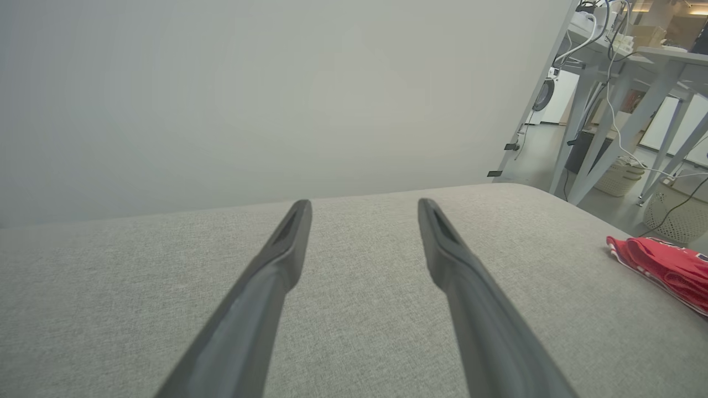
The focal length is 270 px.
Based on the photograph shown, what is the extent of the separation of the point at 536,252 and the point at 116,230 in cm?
48.7

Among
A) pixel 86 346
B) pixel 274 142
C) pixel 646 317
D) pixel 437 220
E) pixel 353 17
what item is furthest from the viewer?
pixel 274 142

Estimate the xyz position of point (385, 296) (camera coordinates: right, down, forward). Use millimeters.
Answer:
(29, 95, 237)

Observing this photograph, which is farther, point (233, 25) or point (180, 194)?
point (180, 194)

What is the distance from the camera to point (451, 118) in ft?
2.226

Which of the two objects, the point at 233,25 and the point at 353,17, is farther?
the point at 353,17

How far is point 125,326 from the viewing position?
177mm

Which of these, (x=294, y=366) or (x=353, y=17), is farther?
(x=353, y=17)

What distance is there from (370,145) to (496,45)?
1.231 feet

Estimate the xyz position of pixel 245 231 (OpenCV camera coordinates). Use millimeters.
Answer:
(-116, 46, 293)

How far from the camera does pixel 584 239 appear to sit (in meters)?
0.400

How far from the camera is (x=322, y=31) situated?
471 mm

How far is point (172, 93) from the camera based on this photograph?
0.435 metres

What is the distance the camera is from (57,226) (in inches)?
10.48

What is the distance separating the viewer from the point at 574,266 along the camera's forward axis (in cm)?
32.8

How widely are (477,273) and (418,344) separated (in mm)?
163

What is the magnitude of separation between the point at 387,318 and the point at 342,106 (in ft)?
1.445

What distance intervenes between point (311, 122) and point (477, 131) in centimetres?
46.3

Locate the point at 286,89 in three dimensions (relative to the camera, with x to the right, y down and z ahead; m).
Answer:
(-0.123, -0.185, 0.498)

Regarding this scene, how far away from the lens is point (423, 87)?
0.603m

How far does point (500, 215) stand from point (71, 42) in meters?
0.683

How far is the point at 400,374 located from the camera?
0.180m

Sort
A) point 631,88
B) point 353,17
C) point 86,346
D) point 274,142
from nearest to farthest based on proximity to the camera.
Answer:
point 86,346
point 353,17
point 274,142
point 631,88
